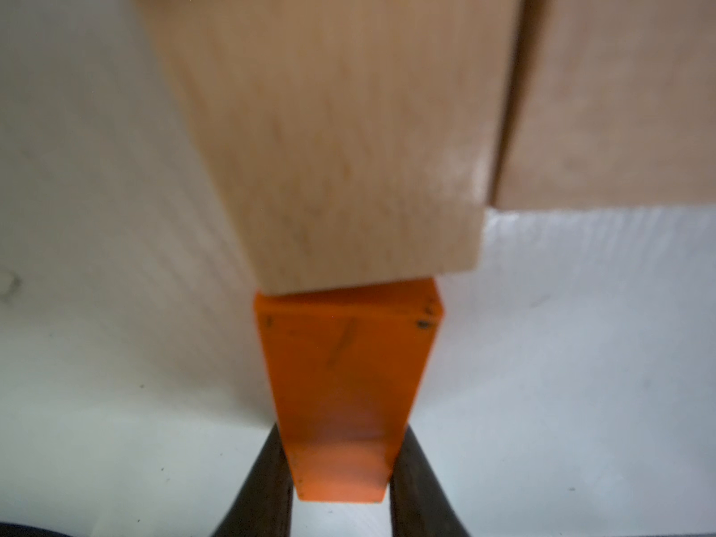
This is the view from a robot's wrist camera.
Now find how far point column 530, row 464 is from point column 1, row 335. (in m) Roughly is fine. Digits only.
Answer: 0.17
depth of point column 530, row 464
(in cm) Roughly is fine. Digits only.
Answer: 12
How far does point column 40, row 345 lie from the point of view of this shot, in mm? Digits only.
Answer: 67
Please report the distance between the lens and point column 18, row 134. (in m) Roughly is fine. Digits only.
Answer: 0.04
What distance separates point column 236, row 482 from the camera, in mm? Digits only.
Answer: 129
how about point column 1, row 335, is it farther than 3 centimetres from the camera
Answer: yes
